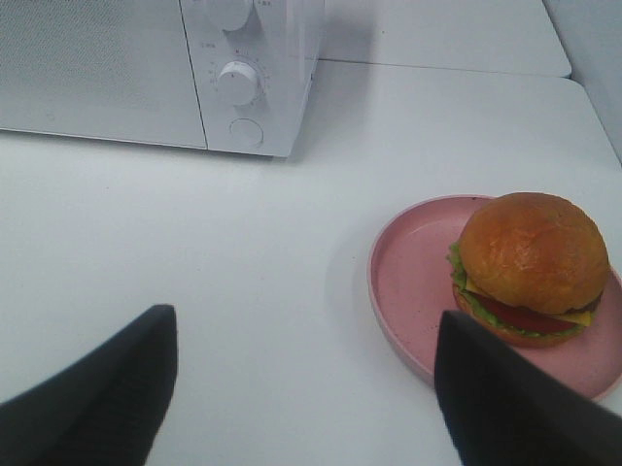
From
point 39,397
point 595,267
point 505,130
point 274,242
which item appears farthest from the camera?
point 505,130

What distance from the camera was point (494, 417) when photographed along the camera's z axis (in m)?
0.10

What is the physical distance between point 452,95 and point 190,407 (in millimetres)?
456

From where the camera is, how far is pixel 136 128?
1.657ft

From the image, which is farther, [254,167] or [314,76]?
[314,76]

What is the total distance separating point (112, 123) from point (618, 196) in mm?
508

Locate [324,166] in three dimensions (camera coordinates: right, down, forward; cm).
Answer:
(1.4, -5.3, 52.2)

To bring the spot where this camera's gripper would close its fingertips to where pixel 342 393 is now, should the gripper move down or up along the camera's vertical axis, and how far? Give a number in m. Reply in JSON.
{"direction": "down", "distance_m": 0.099}

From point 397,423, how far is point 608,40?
19.65 inches

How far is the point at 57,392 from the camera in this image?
0.08m

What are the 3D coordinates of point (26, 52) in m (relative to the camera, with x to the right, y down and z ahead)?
(-0.259, -0.149, 0.447)

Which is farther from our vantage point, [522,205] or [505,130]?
[505,130]

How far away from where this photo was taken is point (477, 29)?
0.70 meters

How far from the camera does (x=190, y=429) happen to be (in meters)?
0.35

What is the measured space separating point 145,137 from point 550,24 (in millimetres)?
585

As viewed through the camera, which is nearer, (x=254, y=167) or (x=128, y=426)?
(x=128, y=426)

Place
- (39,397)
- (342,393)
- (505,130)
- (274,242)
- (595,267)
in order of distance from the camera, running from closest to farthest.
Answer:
(39,397)
(595,267)
(342,393)
(274,242)
(505,130)

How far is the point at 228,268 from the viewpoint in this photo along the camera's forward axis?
435mm

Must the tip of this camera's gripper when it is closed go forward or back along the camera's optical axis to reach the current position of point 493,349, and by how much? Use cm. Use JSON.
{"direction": "back", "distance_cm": 2.2}

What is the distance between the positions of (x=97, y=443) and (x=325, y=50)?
0.65m

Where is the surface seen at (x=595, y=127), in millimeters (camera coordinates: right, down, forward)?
(316, -98, 546)

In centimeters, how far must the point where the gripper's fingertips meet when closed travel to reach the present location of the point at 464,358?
3.6

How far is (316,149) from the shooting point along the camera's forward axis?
54.2 centimetres

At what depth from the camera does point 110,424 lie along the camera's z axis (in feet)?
0.27

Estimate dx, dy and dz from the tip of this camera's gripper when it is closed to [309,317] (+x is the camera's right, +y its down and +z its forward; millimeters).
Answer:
(-1, 53, 280)

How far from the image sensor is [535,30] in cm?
69.0

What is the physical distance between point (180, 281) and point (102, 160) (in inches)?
7.74
